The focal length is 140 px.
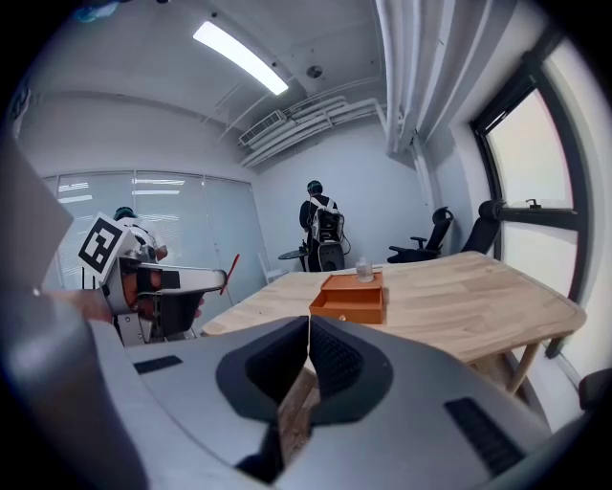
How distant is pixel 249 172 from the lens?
2826mm

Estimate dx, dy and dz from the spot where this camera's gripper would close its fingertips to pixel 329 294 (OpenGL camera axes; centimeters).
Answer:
(9.4, -15.0, -46.2)

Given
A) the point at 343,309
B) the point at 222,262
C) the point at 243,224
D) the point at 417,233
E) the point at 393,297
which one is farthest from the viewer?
the point at 243,224

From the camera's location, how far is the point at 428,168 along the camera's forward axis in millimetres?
1455

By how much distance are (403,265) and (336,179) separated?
78.20 inches

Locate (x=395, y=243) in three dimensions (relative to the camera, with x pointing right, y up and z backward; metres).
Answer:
(1.368, 0.014, -2.071)

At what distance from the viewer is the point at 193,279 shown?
0.141m

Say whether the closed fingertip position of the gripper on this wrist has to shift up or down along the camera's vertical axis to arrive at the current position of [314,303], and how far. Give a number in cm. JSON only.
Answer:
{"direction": "down", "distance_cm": 16.7}

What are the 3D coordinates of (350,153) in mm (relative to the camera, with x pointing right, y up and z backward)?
(710, 1527, -2148)

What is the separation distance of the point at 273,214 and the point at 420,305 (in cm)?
285.5

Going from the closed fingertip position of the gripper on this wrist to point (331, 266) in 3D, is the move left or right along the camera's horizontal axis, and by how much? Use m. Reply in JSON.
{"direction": "right", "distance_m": 0.266}

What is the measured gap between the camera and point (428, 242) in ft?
3.991

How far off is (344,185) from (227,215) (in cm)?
210.4

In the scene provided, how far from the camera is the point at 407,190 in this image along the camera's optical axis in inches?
73.47

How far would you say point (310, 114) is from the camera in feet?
5.981

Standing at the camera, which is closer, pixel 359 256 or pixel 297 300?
pixel 297 300

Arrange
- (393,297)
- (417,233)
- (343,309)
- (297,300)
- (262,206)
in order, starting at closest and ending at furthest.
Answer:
(343,309) < (393,297) < (297,300) < (417,233) < (262,206)

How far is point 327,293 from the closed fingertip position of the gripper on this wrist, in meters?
0.494

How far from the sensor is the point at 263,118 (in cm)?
211.5

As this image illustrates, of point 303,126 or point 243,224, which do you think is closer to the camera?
point 303,126

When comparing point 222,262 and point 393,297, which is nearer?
point 393,297

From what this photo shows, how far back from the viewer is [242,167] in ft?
8.759

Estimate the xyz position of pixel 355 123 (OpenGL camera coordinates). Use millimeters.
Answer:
(813, 2085, -2009)

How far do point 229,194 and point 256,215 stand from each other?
732mm

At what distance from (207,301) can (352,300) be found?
87.40 inches

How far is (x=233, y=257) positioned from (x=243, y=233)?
525mm

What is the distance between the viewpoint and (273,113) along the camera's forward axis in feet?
5.602
